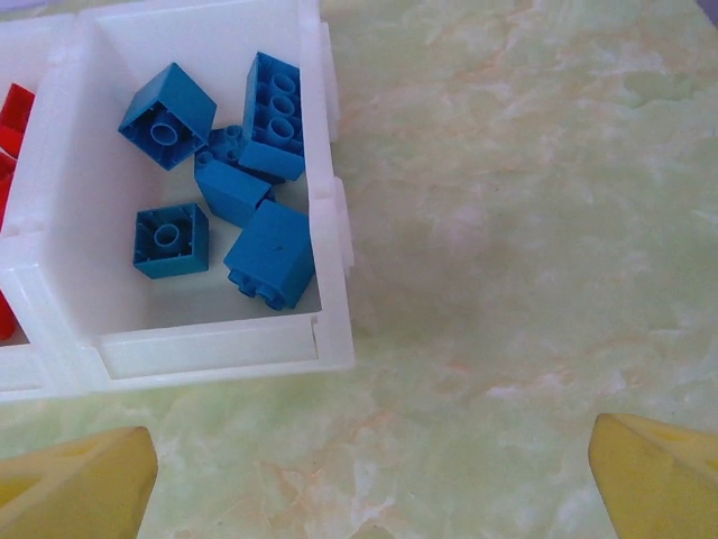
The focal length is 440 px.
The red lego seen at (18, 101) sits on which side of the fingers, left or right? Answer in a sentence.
Relative to my fingers, the red lego seen at (18, 101) is on my left.
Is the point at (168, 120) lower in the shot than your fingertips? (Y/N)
N.
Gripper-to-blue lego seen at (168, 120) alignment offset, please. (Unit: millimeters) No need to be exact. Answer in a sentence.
The sideways and vertical offset from the gripper's axis to the blue lego seen at (168, 120) is 101 millimeters left and 48 millimeters up.
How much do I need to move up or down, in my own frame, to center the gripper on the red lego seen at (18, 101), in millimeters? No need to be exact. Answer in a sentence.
Aligning the fingers with the red lego seen at (18, 101), as seen in the wrist camera, takes a vertical move of 57 millimeters up.
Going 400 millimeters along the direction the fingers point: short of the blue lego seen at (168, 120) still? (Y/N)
N
